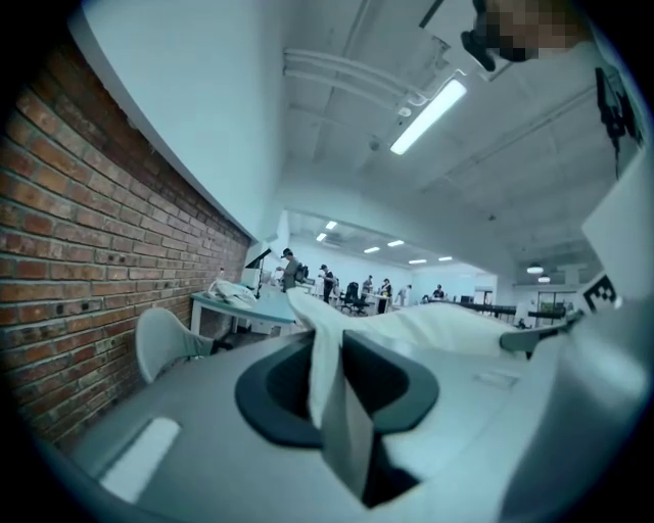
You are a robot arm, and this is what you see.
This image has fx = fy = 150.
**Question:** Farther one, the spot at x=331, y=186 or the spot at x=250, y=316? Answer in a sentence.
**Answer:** Of the spot at x=331, y=186 and the spot at x=250, y=316, the more remote from the camera is the spot at x=331, y=186.

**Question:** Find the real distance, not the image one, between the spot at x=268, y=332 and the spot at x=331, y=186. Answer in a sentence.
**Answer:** The 3D distance between the spot at x=268, y=332 and the spot at x=331, y=186 comes to 9.0 ft.

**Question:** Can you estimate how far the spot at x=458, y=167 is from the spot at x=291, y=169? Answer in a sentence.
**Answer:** The segment joining the spot at x=291, y=169 and the spot at x=458, y=167 has a length of 10.1 ft.

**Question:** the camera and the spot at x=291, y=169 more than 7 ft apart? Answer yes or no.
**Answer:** yes

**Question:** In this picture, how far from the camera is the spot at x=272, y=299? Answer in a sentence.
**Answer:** The distance from the camera to the spot at x=272, y=299 is 5.0 ft.

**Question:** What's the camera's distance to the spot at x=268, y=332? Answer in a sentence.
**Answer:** The camera sees the spot at x=268, y=332 at a depth of 7.3 ft.

